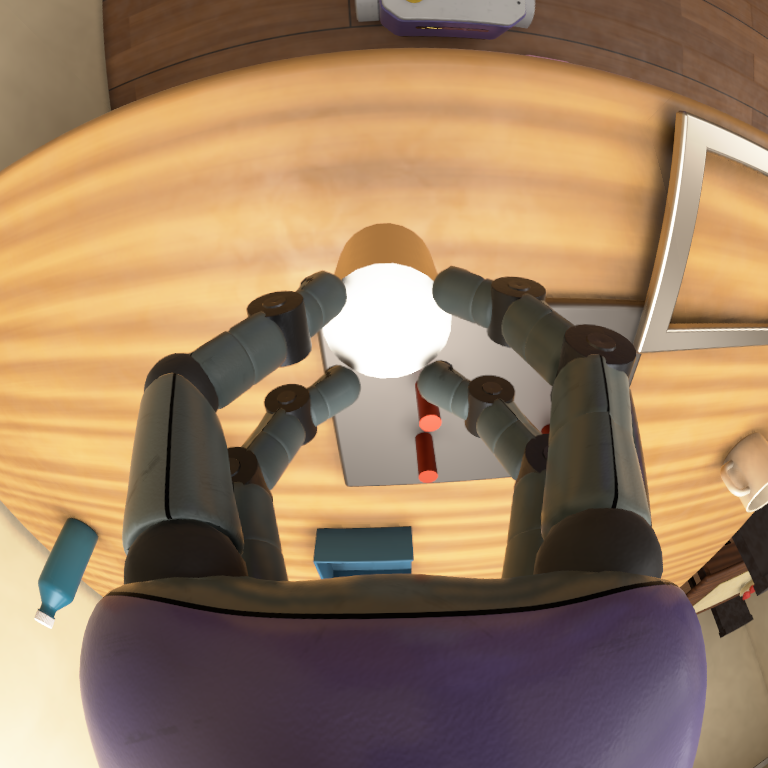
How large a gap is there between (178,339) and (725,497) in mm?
852

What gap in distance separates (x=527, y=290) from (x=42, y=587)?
733 mm

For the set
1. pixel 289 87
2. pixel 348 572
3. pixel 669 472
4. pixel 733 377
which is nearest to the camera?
pixel 289 87

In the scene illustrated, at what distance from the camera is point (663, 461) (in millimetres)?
407

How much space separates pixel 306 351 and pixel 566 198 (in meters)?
0.229

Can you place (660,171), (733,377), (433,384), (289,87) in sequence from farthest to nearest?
(733,377) > (660,171) > (289,87) > (433,384)

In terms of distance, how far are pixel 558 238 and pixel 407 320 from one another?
185 millimetres

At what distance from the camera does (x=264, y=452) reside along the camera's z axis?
0.359ft

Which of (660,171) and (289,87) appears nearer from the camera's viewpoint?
(289,87)

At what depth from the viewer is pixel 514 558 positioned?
0.080 metres

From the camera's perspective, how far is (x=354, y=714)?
0.022 metres

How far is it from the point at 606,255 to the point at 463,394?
8.57 inches

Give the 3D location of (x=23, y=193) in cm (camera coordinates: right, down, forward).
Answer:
(-31.0, -16.4, 20.1)

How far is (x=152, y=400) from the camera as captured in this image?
0.067 m

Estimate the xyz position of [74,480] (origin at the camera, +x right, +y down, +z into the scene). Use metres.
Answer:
(-0.453, 0.141, 0.429)

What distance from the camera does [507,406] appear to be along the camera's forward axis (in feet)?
0.386

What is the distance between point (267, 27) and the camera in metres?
0.730

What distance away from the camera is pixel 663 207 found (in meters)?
0.226

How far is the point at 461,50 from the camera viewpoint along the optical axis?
0.583ft

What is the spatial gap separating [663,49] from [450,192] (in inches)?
54.00

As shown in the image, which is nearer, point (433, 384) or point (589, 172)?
point (433, 384)

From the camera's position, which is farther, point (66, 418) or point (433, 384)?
point (66, 418)

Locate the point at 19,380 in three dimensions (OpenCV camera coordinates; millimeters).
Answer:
(-438, -4, 319)
